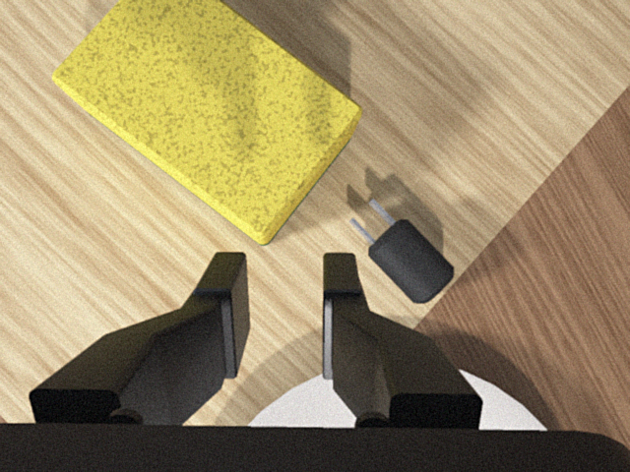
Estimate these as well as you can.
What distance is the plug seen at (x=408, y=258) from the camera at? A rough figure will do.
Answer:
Roughly 198 millimetres.
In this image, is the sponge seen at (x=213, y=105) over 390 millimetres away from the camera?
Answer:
No.
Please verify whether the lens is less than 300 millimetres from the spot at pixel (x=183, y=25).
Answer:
Yes.
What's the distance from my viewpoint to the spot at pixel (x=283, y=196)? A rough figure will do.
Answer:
Roughly 182 millimetres.
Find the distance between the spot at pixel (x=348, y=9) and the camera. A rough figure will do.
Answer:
Roughly 232 millimetres.
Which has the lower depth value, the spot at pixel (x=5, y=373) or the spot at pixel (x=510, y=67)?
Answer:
The spot at pixel (x=5, y=373).
